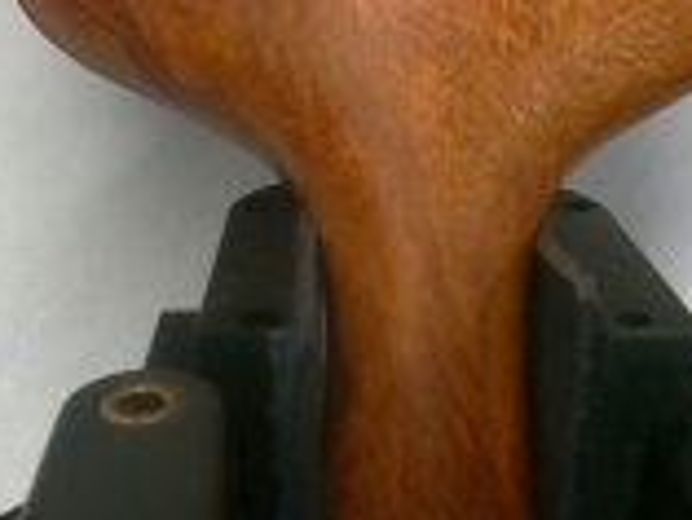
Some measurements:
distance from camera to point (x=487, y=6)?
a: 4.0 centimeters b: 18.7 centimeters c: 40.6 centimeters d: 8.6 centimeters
d: 8.6 centimeters
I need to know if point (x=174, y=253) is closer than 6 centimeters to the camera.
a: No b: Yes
a: No
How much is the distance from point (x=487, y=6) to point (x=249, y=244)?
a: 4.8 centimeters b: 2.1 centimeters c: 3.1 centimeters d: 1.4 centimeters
c: 3.1 centimeters
